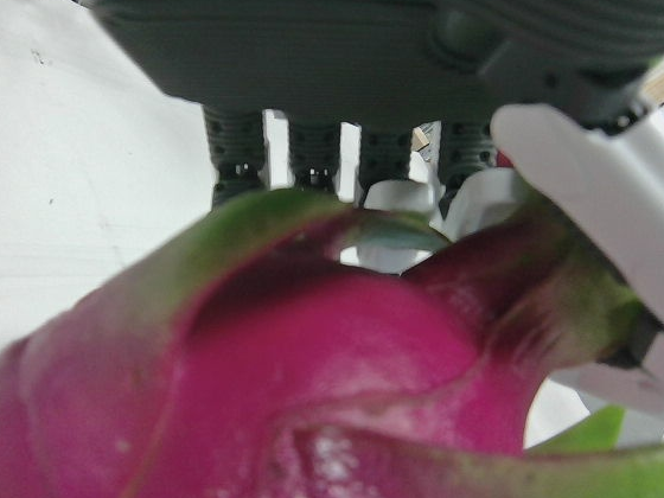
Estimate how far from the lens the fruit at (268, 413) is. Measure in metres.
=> 0.074m.
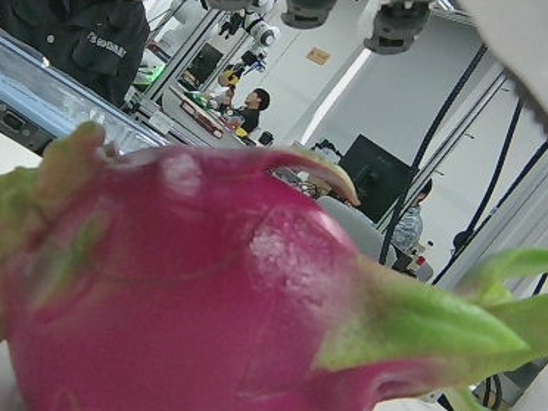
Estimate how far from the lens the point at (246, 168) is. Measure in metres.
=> 0.193m.
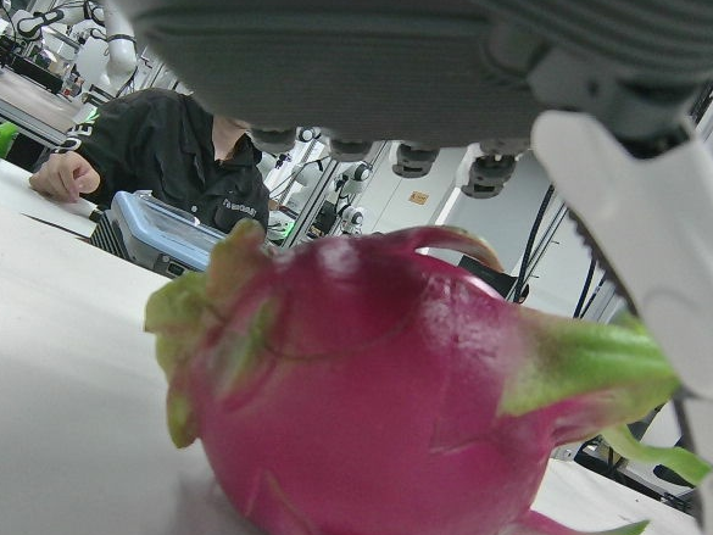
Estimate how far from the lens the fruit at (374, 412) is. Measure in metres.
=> 0.140m.
